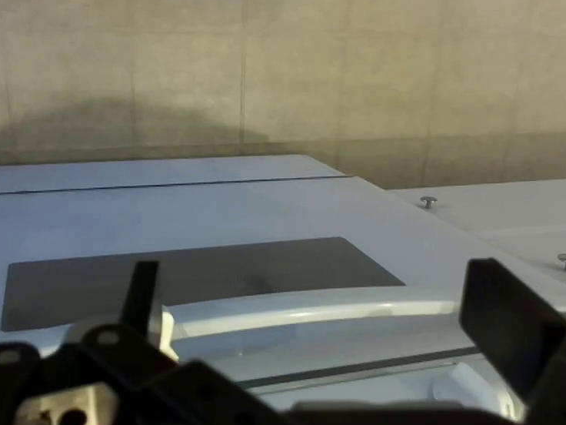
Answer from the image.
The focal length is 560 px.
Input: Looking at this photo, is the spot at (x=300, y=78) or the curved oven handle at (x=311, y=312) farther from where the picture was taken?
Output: The spot at (x=300, y=78) lies farther out.
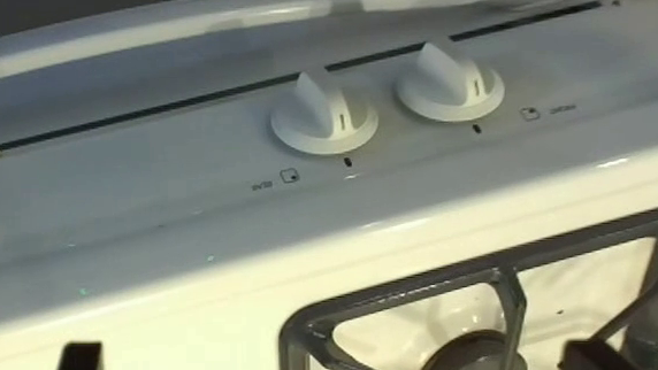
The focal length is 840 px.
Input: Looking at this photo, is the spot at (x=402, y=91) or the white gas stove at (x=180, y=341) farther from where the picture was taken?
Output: The spot at (x=402, y=91) lies farther out.
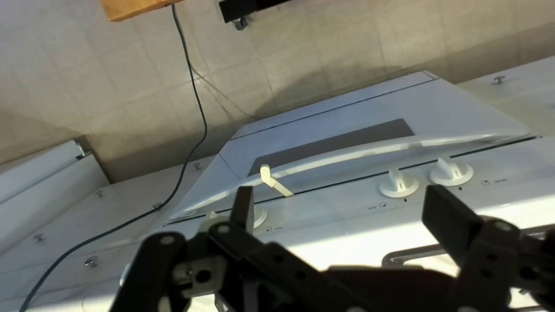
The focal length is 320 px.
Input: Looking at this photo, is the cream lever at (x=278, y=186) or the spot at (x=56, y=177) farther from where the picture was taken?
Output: The spot at (x=56, y=177) lies farther out.
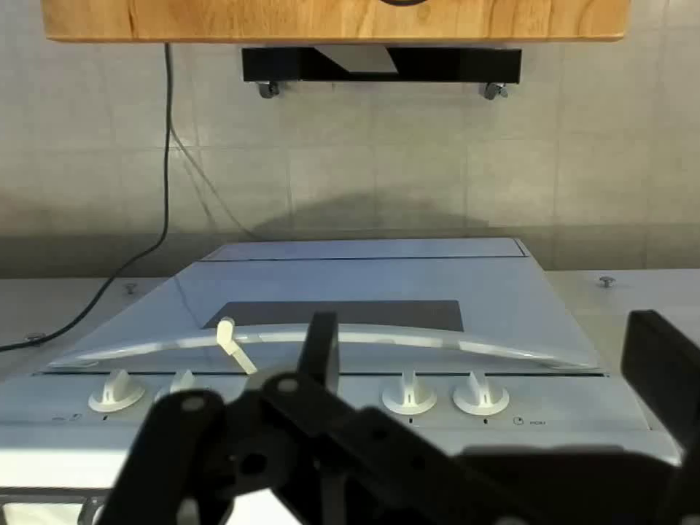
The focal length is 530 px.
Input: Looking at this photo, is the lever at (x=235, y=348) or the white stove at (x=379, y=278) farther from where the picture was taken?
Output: The white stove lies farther out.
